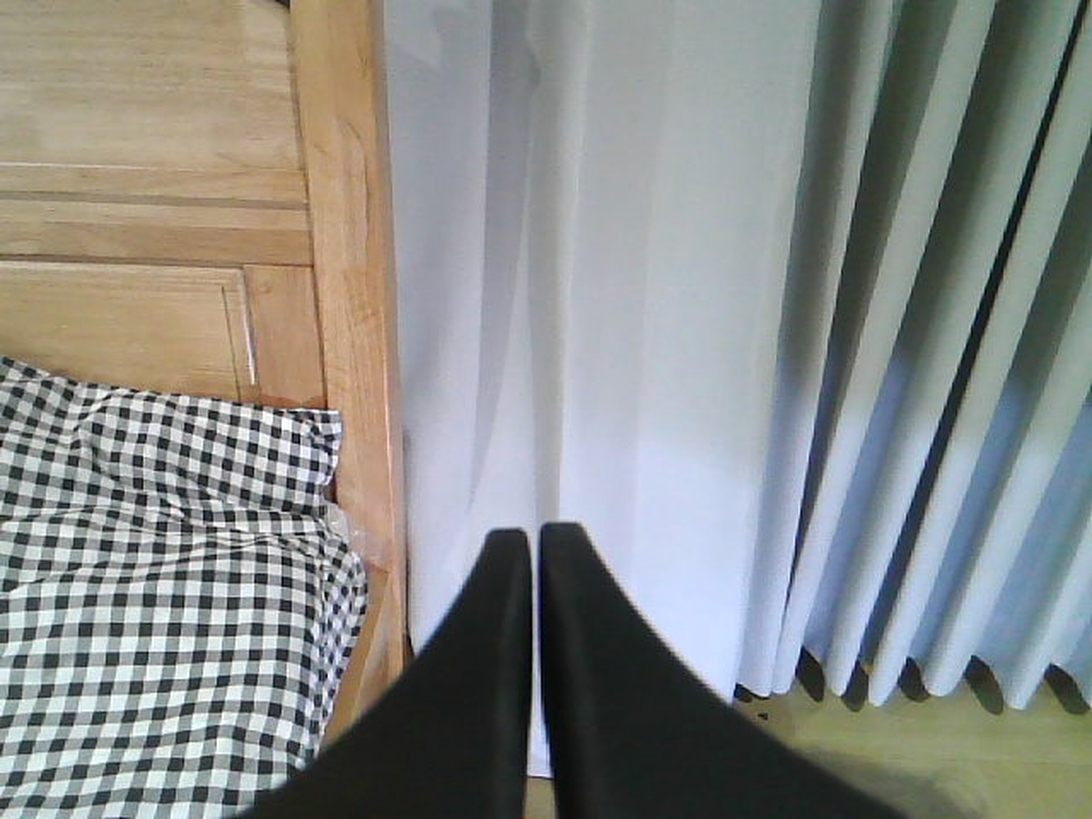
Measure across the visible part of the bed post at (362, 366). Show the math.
Actual size ≈ 6.7 cm
Endpoints: (325, 368), (396, 365)
Size in the image = √((396 - 325)² + (368 - 365)²) = 71 px
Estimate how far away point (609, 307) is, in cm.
85.9
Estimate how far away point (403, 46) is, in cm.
80.2
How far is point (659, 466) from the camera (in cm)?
94.2
